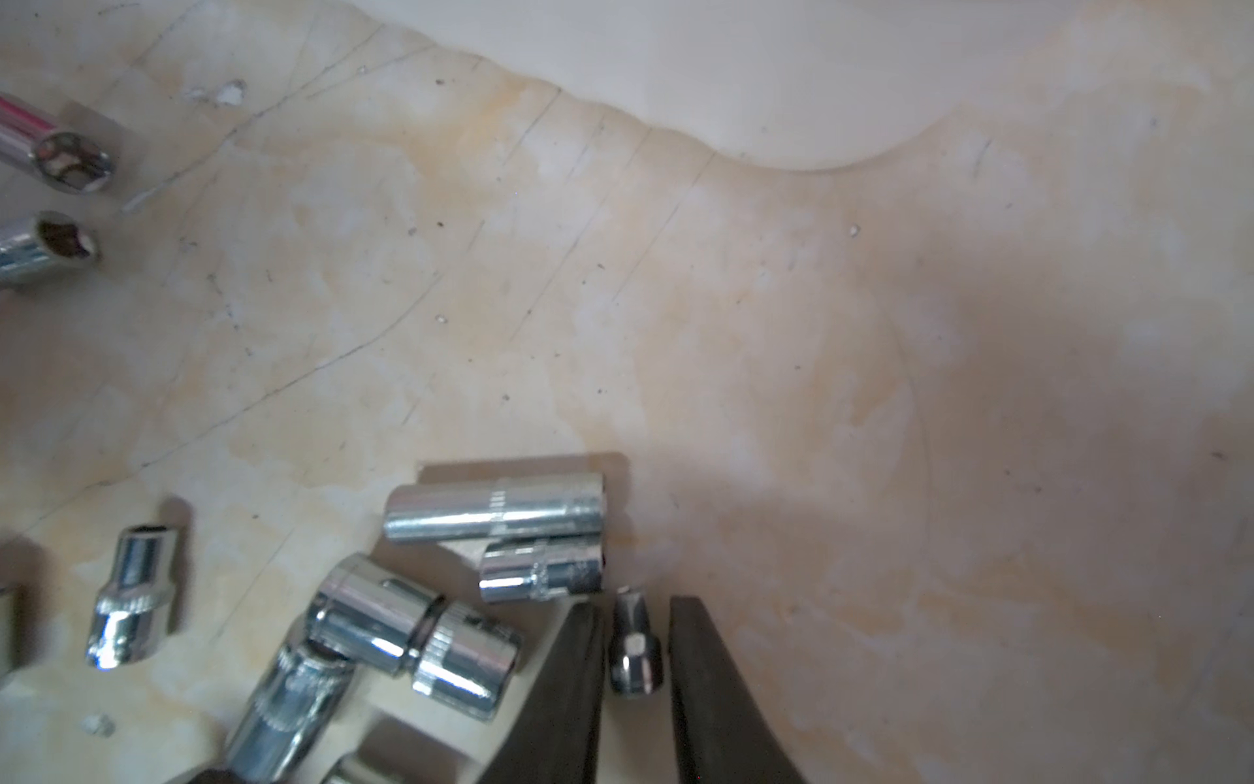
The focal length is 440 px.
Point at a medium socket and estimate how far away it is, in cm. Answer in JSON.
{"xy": [520, 507], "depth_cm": 9.4}
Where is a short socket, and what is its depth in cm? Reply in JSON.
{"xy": [137, 594], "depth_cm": 9.6}
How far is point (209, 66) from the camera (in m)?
0.107
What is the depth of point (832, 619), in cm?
9.9
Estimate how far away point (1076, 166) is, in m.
0.099
